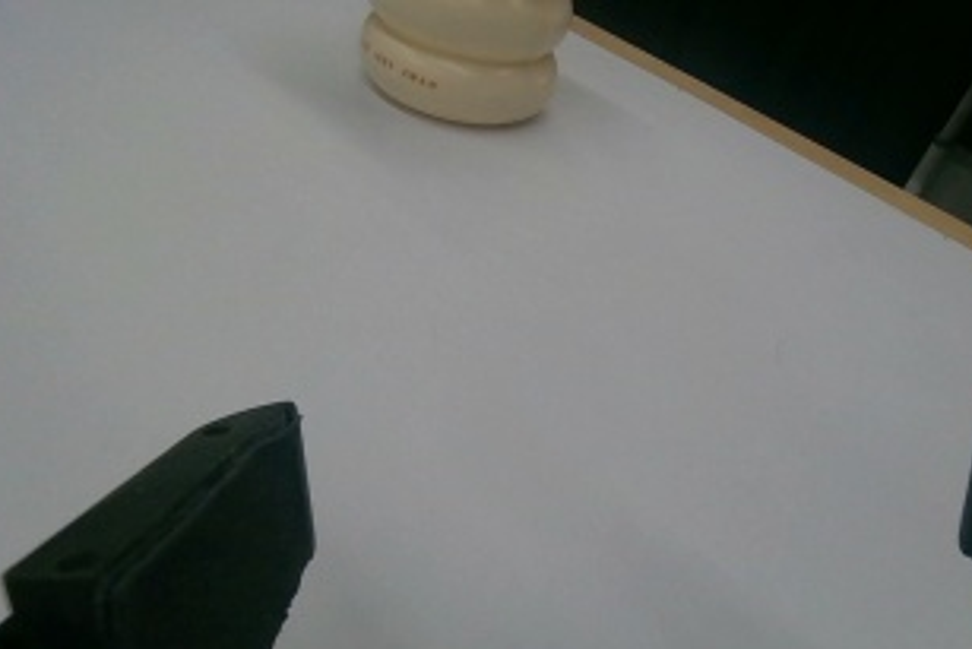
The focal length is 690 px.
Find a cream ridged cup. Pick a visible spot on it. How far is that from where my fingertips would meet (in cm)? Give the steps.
Where the fingertips would meet: pixel (629, 419), depth ≈ 11.2 cm
Cream ridged cup: pixel (457, 55), depth ≈ 32.0 cm
Ahead = object depth − fingertip depth = 32.0 − 11.2 = 20.8 cm
Right of the fingertips ≈ -6.4 cm
Down from the fingertips ≈ -15.8 cm
Straight-line distance = √(ahead² + right² + down²) = √(20.8² + (-6.4)² + (-15.8)²) = 26.9 cm
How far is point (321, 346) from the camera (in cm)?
21.3
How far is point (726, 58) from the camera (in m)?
1.645
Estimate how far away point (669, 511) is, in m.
0.200
